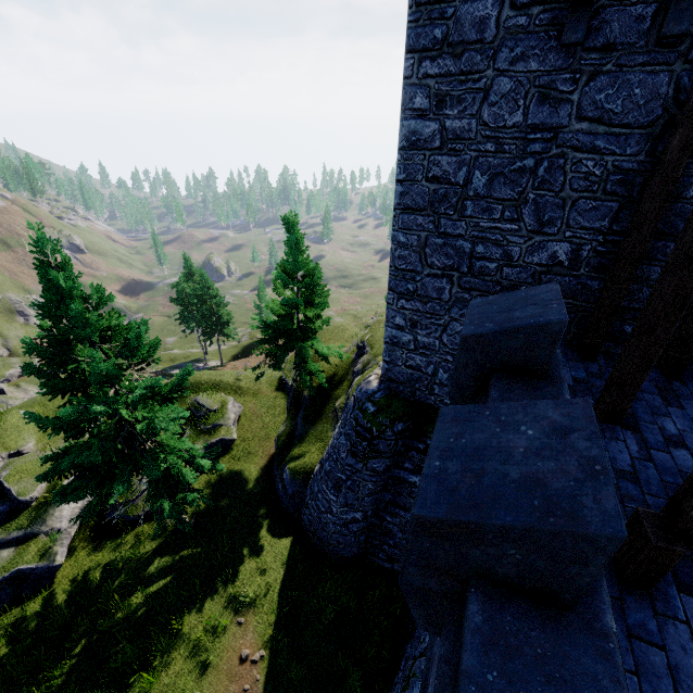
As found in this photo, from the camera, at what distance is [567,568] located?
2.31m

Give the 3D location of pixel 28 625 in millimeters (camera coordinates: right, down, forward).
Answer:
(-11042, 9687, 12092)

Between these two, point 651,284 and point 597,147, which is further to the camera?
point 651,284

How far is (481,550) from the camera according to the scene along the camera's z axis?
2.56 meters

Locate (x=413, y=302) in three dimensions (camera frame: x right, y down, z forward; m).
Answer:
(1.76, -1.16, 9.15)

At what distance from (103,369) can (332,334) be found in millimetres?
18025

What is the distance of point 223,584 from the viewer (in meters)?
12.9

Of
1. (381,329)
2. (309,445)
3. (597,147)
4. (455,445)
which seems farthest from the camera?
(381,329)

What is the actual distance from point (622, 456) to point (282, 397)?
67.5 ft

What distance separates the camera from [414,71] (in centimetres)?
682

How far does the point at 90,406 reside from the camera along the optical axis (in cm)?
922

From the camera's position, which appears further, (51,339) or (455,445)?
(51,339)

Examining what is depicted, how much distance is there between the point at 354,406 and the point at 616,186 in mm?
8421

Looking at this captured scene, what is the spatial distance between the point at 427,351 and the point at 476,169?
4.54m

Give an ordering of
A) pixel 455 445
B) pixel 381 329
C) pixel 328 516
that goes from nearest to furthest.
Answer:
pixel 455 445 < pixel 328 516 < pixel 381 329

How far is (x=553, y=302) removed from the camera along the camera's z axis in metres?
4.85

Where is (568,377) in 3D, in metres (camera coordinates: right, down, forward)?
(4.29, 0.60, 6.71)

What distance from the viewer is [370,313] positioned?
66.6 metres

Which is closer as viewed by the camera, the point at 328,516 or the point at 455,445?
the point at 455,445

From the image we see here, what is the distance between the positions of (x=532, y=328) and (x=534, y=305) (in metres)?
0.57

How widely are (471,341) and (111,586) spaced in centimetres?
1575

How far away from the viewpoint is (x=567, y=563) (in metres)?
2.29

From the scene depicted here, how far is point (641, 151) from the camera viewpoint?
5.86 metres
